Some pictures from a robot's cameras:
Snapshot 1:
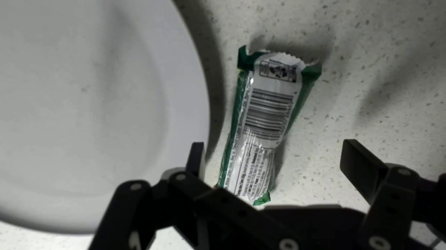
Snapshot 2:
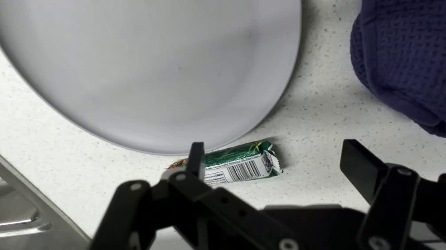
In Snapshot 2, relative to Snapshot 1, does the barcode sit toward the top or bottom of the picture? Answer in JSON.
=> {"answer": "bottom"}
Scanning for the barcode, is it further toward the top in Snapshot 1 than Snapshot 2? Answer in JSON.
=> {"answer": "yes"}
